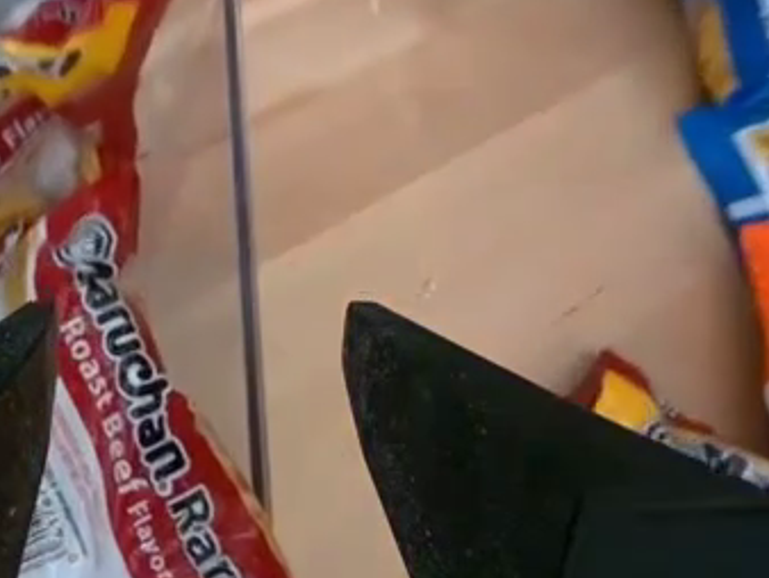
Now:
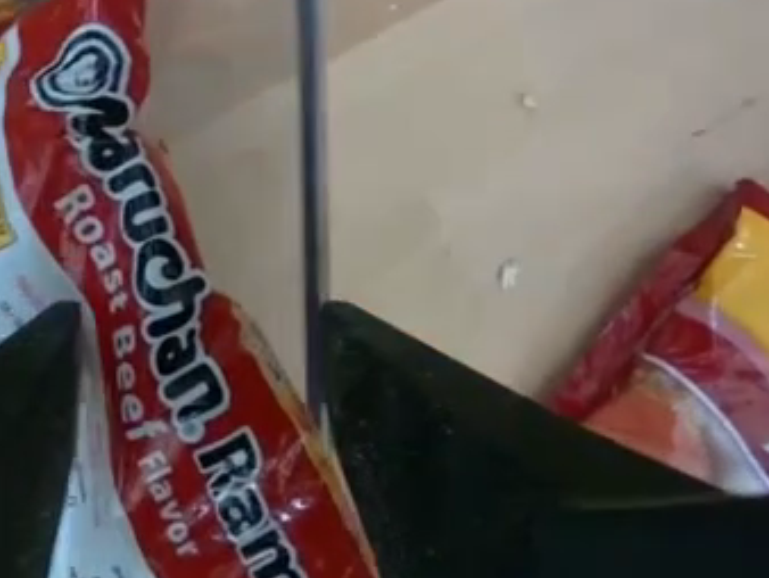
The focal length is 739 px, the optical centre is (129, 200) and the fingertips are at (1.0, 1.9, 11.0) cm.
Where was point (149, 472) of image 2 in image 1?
[135, 518]
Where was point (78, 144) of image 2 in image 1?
[80, 289]
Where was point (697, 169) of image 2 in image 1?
[571, 340]
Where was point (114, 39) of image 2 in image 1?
[107, 225]
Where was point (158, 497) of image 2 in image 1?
[142, 537]
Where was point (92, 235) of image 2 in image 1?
[82, 354]
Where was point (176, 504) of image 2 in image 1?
[155, 541]
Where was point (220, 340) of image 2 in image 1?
[181, 424]
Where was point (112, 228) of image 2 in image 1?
[97, 349]
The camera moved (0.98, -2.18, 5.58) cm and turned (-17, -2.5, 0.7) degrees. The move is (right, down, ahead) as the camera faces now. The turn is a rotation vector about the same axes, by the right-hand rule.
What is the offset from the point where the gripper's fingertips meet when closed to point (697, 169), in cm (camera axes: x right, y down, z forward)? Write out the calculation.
Same point in image 1: (571, 340)
Lens distortion: small
With the camera's turn undone = (571, 340) rotated by (17, 2.5, -0.7) degrees = (611, 114)
Parallax in x = 611 − 697 = -86 px
Pixels from centre = 611 − 129 = 482 px
Depth = (focal length × move right − pixels from centre × move ahead) / parallax = (739 × 0.98 − 482 × 5.58) / (-86) = (724.22 − 2689.56) / (-86) = -1965.34 / (-86) = 22.9 cm
Right of the camera ≈ 17.9 cm
Down from the camera ≈ -1.0 cm
From the fingertips = (right, down, depth) − fingertips = (17.9, -1.0, 22.9) − (1.0, 1.9, 11.0) = (16.9, -2.9, 11.9) cm
Between the fingers? no
